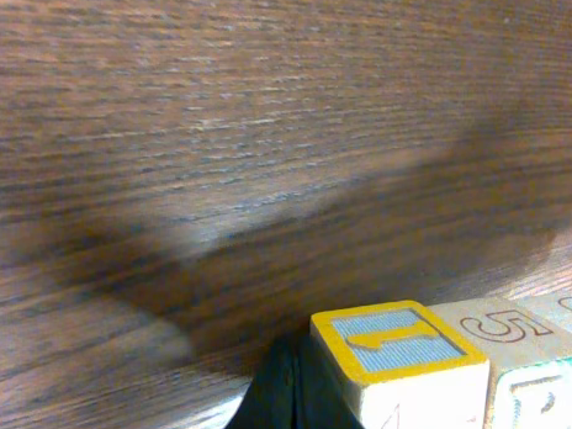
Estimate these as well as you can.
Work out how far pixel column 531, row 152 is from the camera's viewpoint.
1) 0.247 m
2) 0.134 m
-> 2)
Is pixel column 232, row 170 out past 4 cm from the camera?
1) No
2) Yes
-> 2)
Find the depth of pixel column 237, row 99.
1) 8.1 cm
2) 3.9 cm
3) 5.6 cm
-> 1)
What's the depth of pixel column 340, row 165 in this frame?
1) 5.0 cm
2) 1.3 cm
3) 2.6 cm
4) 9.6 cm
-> 4)
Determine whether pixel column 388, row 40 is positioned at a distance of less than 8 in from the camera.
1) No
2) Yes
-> 2)
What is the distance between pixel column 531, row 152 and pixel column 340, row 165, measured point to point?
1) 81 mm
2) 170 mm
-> 1)
